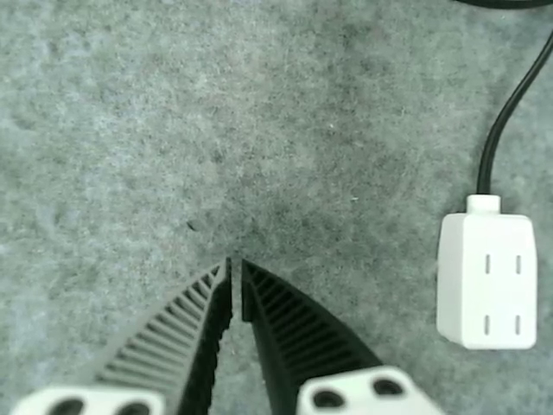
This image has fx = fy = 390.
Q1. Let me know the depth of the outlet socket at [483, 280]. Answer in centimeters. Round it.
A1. about 14 centimeters

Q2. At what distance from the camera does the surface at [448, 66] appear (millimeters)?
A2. about 161 millimeters

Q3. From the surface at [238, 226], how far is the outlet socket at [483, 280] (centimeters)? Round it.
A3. about 9 centimeters

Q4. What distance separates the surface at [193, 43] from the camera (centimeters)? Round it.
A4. about 15 centimeters

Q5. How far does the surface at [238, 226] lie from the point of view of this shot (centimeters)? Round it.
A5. about 15 centimeters

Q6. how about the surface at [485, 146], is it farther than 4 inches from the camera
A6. yep

